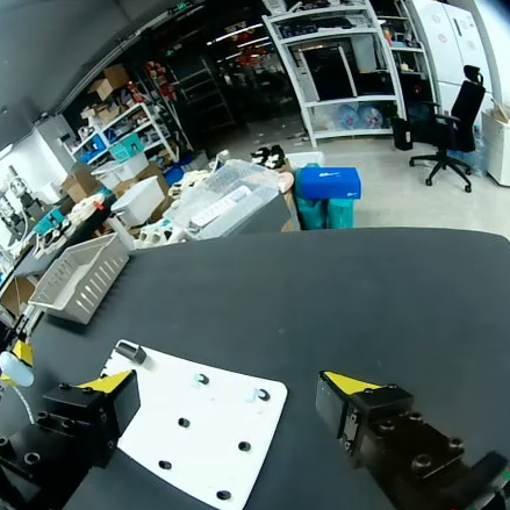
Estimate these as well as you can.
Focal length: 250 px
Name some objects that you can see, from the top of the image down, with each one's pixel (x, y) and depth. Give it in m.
cardboard box: [106, 114]; 2.845 m
black trash can: [402, 139]; 1.748 m
white plastic bin: [296, 160]; 1.416 m
blue box: [311, 182]; 1.130 m
cardboard box: [79, 185]; 2.792 m
white plastic bin: [139, 201]; 1.703 m
gray plastic basket: [72, 288]; 0.667 m

